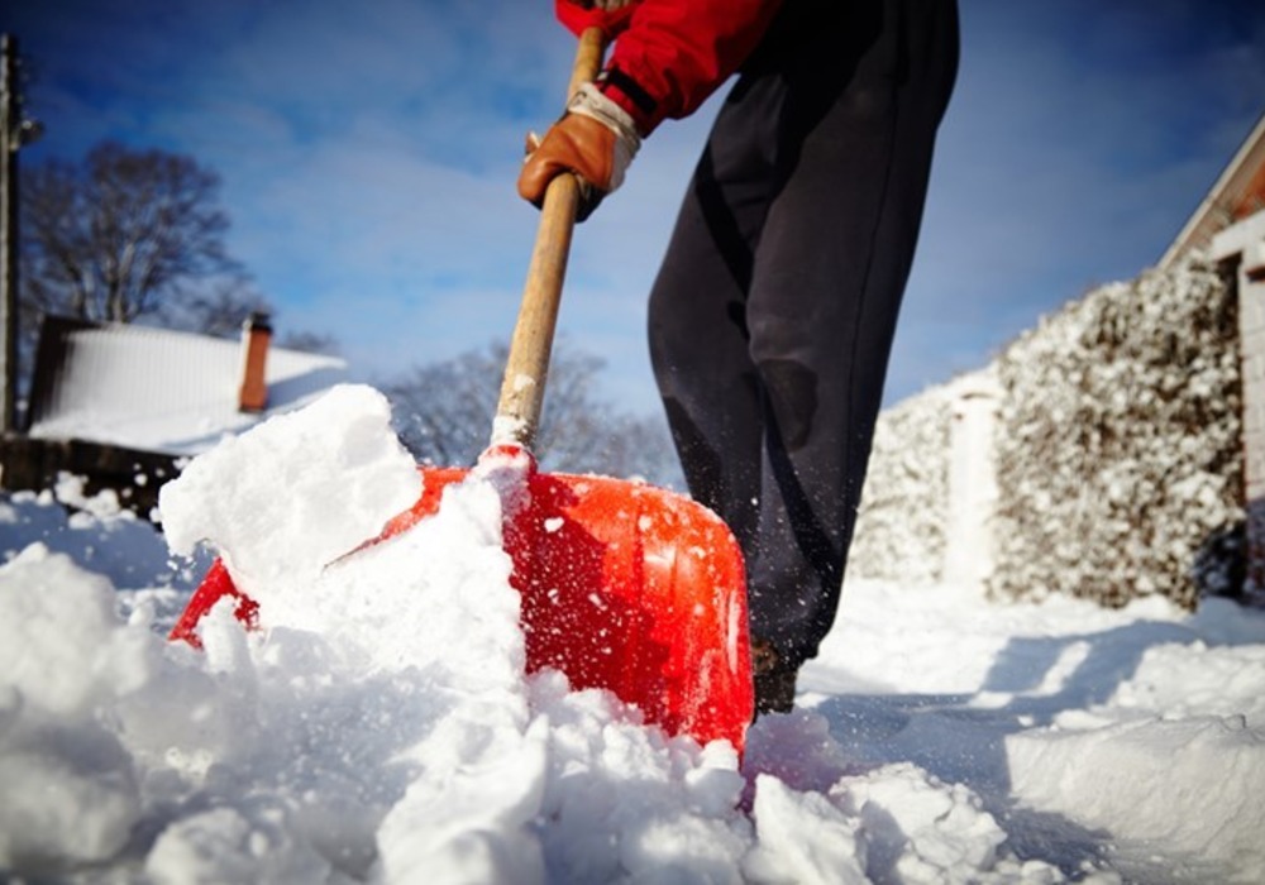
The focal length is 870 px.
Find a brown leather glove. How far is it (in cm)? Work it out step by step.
Location: (582, 151)
Endpoints: (528, 201), (624, 110)
Apparent size = √((624 − 528)² + (201 − 110)²) = 132 px
Physical size ≈ 17.9 cm
Depth = focal length × physical size ÷ apparent size = 870 × 17.9 ÷ 132 = 118.0 cm
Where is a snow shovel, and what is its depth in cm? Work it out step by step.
Location: (591, 539)
Endpoints: (581, 38), (702, 741)
Apparent size = √((702 − 581)² + (741 − 38)²) = 713 px
Physical size ≈ 78.6 cm
Depth = focal length × physical size ÷ apparent size = 870 × 78.6 ÷ 713 = 95.9 cm
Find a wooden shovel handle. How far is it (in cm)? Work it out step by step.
Location: (542, 286)
Endpoints: (511, 441), (595, 28)
Apparent size = √((595 − 511)² + (441 − 28)²) = 421 px
Physical size ≈ 54.0 cm
Depth = focal length × physical size ÷ apparent size = 870 × 54.0 ÷ 421 = 111.6 cm
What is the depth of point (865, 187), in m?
1.234
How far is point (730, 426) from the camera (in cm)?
141.3
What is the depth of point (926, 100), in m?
1.268
